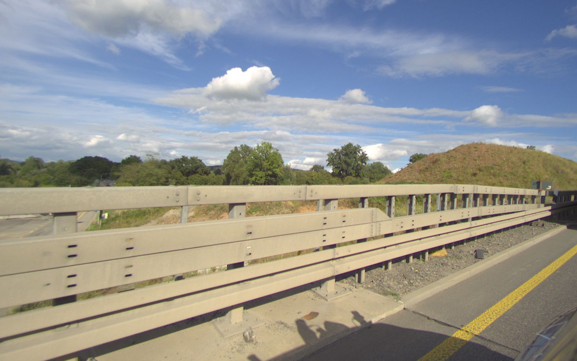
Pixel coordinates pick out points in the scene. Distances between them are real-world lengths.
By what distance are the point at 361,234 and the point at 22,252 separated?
38.4 meters

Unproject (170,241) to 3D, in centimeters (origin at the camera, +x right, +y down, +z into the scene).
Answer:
(-1504, 751, 4073)

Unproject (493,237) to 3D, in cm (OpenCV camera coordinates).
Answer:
(506, 134, 781)

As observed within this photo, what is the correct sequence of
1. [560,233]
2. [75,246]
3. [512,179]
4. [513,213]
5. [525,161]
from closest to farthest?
[513,213], [560,233], [75,246], [512,179], [525,161]

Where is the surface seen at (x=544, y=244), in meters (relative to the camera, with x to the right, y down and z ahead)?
(6.00, 1.45, 7.39)

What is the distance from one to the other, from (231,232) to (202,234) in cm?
384

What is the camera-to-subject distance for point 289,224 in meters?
43.8

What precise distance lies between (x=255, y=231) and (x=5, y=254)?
27.9 metres

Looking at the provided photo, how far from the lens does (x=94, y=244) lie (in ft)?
133

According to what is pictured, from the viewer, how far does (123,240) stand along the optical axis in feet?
139

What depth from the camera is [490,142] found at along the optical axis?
258 feet

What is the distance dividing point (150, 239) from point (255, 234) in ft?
45.7

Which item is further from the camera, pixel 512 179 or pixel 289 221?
pixel 512 179

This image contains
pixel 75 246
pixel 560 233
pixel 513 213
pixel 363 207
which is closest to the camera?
pixel 363 207

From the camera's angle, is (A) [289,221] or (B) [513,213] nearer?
(B) [513,213]

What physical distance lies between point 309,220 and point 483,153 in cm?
5356

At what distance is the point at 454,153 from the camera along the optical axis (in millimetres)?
77174

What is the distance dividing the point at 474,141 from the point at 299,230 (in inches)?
2355

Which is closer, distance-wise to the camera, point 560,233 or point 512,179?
point 560,233

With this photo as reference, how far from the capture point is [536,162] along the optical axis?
242 ft

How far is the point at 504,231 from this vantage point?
28.1ft

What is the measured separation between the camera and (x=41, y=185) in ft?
6.68

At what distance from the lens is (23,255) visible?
3544cm
